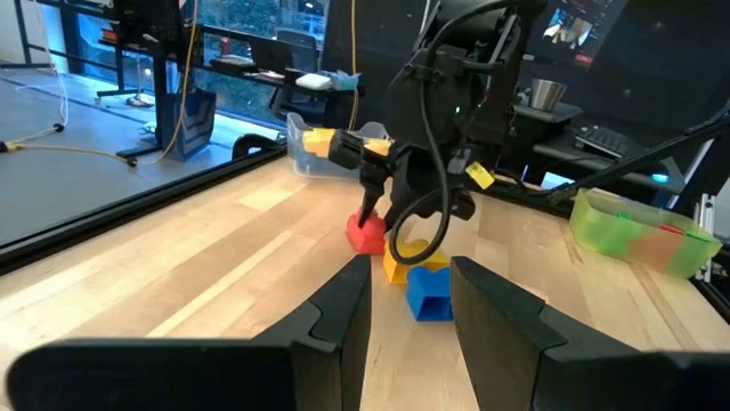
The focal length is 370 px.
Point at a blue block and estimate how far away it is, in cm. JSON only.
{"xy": [429, 284], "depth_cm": 36.7}
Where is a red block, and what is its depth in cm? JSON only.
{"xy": [366, 238], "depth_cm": 44.6}
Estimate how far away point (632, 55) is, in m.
2.664
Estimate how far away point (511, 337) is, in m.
0.067
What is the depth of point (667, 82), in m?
2.650
